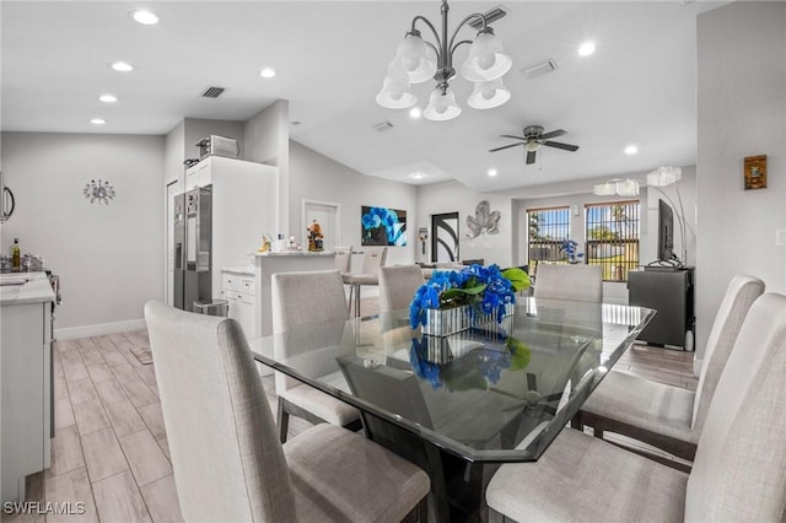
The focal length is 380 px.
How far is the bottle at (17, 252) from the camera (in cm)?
368.2
